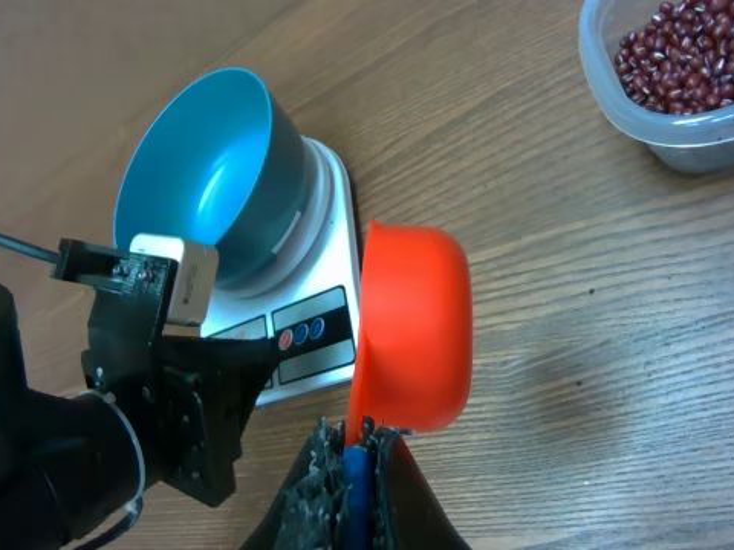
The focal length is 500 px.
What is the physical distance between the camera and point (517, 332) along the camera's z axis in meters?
0.291

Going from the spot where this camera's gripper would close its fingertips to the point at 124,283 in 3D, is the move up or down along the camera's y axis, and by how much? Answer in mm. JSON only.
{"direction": "up", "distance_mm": 30}

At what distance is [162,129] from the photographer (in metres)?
0.404

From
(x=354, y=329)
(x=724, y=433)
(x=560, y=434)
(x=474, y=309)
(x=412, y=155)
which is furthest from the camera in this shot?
(x=412, y=155)

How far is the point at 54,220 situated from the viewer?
0.726 meters

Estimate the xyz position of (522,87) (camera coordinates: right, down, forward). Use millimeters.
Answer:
(109, -131, 346)

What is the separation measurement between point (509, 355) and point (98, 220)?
0.570 metres

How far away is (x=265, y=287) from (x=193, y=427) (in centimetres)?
15.1

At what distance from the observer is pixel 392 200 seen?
14.83 inches

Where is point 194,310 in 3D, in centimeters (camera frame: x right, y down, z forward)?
(-8.6, 1.8, 24.8)

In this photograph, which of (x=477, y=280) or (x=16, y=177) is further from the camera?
(x=16, y=177)

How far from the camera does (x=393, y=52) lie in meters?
0.432

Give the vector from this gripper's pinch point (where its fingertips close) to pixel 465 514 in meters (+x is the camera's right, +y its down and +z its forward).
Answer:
(0.054, 0.098, 0.179)

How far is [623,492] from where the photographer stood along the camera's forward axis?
23.7 cm

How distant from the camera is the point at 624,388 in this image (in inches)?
9.87

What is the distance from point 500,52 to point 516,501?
0.305 metres

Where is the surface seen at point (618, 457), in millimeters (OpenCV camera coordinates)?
(124, 90, 242)

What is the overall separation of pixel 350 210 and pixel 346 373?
12.4 cm

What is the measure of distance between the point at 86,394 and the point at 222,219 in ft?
0.715

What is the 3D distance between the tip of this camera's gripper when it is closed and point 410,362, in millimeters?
32

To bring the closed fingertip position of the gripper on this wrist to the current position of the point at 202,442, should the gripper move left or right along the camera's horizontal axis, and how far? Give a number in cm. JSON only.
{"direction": "left", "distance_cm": 7.8}

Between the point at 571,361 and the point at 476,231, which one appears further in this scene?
the point at 476,231

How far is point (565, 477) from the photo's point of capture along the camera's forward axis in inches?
9.93

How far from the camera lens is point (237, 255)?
32.8 cm

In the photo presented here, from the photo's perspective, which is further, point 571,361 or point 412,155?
point 412,155

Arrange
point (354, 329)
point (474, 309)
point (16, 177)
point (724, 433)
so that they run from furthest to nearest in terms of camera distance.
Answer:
point (16, 177) > point (354, 329) > point (474, 309) > point (724, 433)

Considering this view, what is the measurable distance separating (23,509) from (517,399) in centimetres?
23.3
